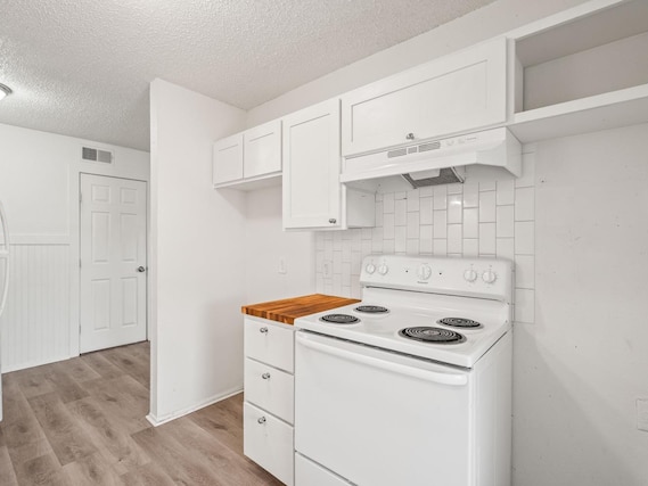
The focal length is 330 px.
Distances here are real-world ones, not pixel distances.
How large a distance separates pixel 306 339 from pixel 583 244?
4.19 ft

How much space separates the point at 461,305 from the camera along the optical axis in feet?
5.50

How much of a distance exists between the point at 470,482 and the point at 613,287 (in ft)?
3.23

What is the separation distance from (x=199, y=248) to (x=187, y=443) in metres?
1.35

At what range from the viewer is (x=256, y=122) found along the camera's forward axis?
2.95 metres

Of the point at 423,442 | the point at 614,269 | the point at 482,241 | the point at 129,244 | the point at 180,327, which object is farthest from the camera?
the point at 129,244

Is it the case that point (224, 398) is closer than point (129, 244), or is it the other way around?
point (224, 398)

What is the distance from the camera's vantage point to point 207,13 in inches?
68.1

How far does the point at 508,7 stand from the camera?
1.63 metres

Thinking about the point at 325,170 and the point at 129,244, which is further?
the point at 129,244

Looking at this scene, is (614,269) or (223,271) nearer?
(614,269)

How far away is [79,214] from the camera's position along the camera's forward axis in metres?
3.75

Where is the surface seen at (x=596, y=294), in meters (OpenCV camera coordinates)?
(1.16, 0.22, 1.43)

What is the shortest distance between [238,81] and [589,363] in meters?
2.69

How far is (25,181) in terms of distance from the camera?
3398mm

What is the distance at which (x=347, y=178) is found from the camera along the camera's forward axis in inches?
70.4

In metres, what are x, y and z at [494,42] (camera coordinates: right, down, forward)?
(0.69, -0.81, 1.36)

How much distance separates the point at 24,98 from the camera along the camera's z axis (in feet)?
8.96

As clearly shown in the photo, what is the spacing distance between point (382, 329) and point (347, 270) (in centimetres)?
89

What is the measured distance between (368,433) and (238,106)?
2708mm

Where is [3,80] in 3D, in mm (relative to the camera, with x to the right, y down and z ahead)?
(-2360, -1199, 2417)

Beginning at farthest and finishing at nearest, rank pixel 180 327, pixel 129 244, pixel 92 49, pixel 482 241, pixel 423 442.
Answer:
pixel 129 244 → pixel 180 327 → pixel 92 49 → pixel 482 241 → pixel 423 442

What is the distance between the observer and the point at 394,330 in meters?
1.39
